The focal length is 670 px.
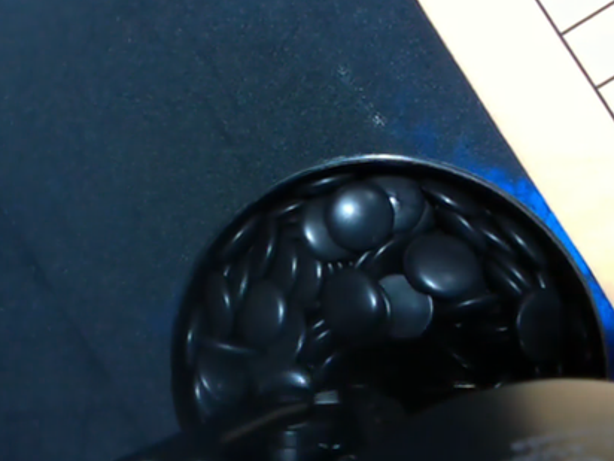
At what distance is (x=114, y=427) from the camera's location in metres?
0.263

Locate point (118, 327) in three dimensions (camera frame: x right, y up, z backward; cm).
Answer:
(-7.4, -3.8, -26.2)

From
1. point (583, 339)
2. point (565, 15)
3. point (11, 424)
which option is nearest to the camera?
point (583, 339)

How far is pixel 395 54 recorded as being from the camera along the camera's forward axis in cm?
25.0

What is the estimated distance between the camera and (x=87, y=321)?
0.863 ft

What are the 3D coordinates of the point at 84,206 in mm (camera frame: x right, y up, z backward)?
(-88, 9, -261)

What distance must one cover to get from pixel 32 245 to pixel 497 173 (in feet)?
0.593

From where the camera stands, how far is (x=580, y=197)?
24.6cm

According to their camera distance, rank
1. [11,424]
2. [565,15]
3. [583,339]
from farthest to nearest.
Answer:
[11,424]
[565,15]
[583,339]

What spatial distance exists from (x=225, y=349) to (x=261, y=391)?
1.8 centimetres

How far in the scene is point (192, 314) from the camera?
0.213 meters

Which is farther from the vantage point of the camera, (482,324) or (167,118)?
(167,118)

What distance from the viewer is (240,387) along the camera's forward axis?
0.705 feet

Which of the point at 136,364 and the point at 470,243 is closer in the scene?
the point at 470,243

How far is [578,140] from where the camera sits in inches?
9.66

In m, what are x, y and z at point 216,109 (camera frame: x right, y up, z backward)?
(-0.035, 0.046, -0.256)

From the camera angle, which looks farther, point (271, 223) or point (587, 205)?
point (587, 205)

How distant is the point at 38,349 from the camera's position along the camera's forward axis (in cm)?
26.5

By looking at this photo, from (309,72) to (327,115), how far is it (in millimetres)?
18

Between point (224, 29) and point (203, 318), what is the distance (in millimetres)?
113

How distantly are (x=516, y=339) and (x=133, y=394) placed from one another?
0.146 metres

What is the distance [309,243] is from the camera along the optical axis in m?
0.214

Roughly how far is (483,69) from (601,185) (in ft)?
0.192
